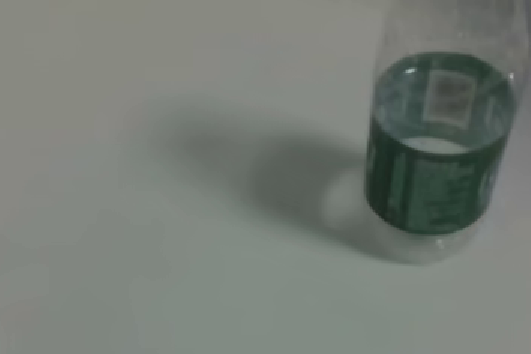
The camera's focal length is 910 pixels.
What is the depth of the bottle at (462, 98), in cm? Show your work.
Actual span: about 5.6 cm
Edges: (375, 89), (518, 105)
Apparent span = sqrt((518 - 375)^2 + (105 - 89)^2) = 144 px
Distance = focal length * actual span / apparent span = 910 * 5.6 / 144 = 35.4 cm
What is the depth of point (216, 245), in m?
0.426
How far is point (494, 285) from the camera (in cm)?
40.9
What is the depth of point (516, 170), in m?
0.449
